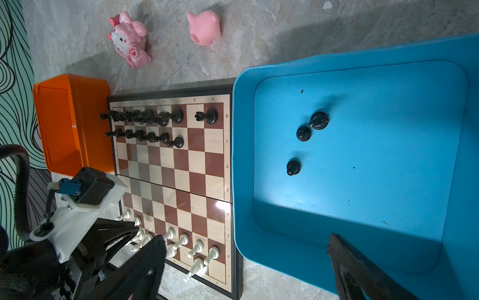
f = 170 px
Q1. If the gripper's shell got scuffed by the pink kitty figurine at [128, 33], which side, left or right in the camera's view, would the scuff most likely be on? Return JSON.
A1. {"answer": "left"}

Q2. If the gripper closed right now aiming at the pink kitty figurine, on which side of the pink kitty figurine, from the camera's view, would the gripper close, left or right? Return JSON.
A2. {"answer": "right"}

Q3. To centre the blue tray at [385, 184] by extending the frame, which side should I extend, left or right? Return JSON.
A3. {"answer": "right"}

